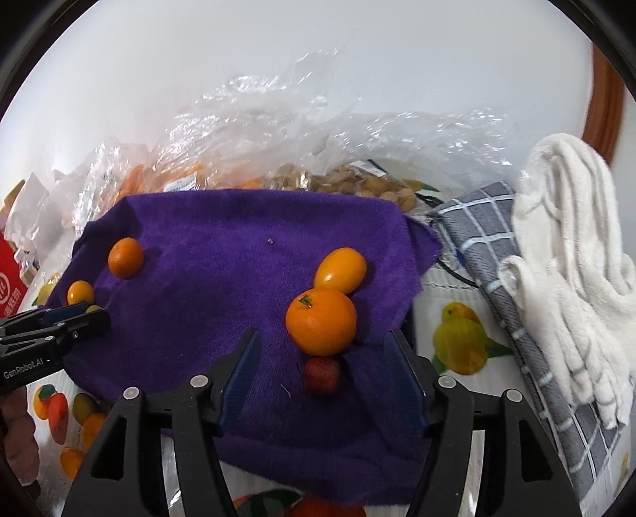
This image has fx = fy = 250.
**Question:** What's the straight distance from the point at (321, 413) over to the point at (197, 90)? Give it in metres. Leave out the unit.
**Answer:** 0.381

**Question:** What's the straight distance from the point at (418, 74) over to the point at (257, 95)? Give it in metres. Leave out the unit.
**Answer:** 0.177

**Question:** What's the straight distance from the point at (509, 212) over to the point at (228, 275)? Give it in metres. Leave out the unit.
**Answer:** 0.280

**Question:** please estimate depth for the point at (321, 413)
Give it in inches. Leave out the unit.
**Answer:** 4.9

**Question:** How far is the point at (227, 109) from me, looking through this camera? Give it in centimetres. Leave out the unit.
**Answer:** 23.5

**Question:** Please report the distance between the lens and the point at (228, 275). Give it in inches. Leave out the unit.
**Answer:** 7.6

